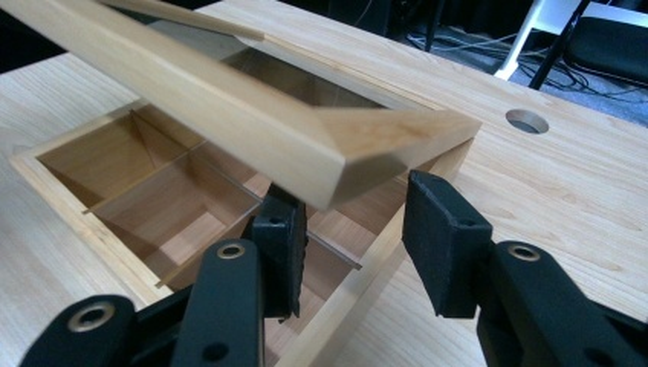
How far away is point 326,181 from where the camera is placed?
74mm

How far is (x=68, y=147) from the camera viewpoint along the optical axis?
0.743ft

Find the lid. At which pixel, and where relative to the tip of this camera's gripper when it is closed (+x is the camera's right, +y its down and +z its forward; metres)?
(230, 107), offset (-0.032, -0.025, -0.029)

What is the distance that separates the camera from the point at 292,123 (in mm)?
80

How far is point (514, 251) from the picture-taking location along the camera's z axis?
0.217 ft

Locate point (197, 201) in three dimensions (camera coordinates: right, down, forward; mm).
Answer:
(-97, 14, 257)

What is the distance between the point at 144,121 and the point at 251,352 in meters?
0.248

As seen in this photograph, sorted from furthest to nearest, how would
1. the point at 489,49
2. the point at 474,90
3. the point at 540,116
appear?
1. the point at 489,49
2. the point at 474,90
3. the point at 540,116

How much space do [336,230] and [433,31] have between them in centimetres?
151.5

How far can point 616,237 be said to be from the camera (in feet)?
0.938

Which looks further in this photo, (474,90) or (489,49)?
(489,49)

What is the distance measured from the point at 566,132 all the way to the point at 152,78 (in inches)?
17.60

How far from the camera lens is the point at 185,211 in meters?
0.253

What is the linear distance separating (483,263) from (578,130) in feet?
1.397

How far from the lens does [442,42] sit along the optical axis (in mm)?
1907

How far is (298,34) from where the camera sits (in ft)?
1.742

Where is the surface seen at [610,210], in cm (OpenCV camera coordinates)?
(26.8, 2.5, 30.7)

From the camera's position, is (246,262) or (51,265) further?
(51,265)
